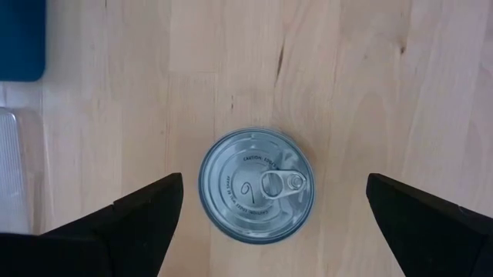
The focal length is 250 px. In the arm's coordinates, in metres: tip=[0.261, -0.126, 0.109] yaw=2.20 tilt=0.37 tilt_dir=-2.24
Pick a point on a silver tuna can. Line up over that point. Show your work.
Silver tuna can: pixel (256, 185)
Spot straight below the gripper: (273, 169)
Gap right in the picture ≈ -0.012 m
Gap up in the picture ≈ -0.013 m
Picture right, in the arm's axes = (cos(yaw), sin(yaw)) = (cos(2.20), sin(2.20)) = (-0.589, 0.808)
Picture up, in the arm's axes = (-sin(yaw), cos(yaw)) = (-0.808, -0.589)
Move = gap right · picture right + gap up · picture up = -0.012 · (-0.589, 0.808) + (-0.013) · (-0.808, -0.589) = (0.018, -0.002) m
Goal = tip + move = (0.261, -0.126) + (0.018, -0.002) = (0.279, -0.128) m
Distance to move = √(0.018² + (-0.002)²) = 0.018 m
Lined up to begin with (within 0.02 m)? 0.018 < 0.02, so yes
